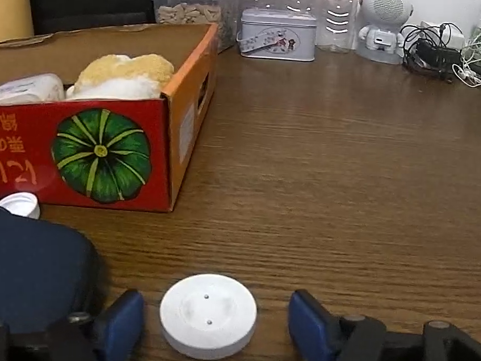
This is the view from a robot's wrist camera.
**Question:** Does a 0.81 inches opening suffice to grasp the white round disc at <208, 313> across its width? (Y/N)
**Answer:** N

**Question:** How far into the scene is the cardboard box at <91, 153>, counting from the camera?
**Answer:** 8.1 inches

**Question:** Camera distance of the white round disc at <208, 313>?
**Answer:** 6.2 inches

